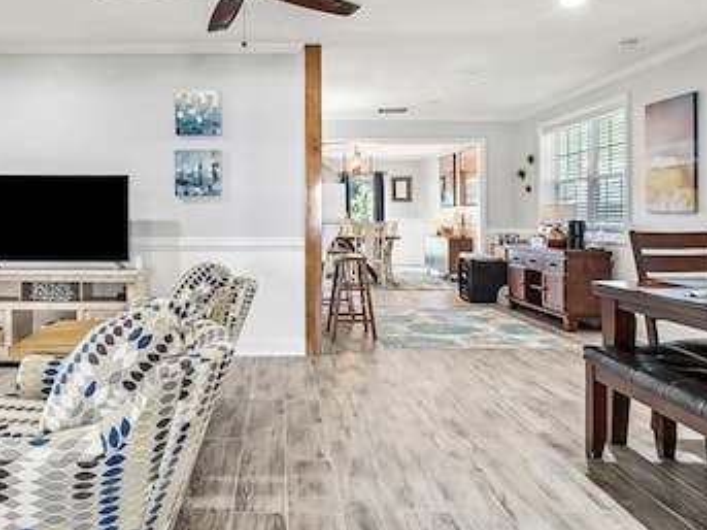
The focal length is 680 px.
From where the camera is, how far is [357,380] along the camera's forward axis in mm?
4681

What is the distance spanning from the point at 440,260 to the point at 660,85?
6.48 m

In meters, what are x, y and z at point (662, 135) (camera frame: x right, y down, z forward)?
(2.65, -1.13, 5.92)

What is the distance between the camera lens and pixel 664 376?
8.51 feet

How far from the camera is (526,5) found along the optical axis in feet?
14.6

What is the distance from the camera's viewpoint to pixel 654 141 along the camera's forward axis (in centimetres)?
605

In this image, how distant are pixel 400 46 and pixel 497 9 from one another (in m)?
1.12

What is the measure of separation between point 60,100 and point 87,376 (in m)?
4.41

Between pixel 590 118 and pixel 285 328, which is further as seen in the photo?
pixel 590 118

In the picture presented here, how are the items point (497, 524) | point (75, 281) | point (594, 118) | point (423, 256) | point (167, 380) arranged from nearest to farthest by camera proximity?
point (167, 380) < point (497, 524) < point (75, 281) < point (594, 118) < point (423, 256)

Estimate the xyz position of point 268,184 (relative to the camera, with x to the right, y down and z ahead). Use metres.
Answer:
(-0.70, -0.66, 5.46)

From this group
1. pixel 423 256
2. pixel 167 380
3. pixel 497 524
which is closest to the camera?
pixel 167 380

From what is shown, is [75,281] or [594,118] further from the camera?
[594,118]

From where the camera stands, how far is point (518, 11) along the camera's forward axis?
4.57 m

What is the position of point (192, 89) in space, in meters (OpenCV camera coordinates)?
(-1.31, -1.42, 5.35)

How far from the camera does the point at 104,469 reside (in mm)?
1492

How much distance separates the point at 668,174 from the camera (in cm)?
588

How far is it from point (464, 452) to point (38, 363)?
6.30 feet

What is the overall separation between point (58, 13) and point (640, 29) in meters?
4.22

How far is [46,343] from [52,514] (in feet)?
7.71

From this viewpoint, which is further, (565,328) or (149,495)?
(565,328)

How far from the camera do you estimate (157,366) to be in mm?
1504

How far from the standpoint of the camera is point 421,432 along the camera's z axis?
3.55 m
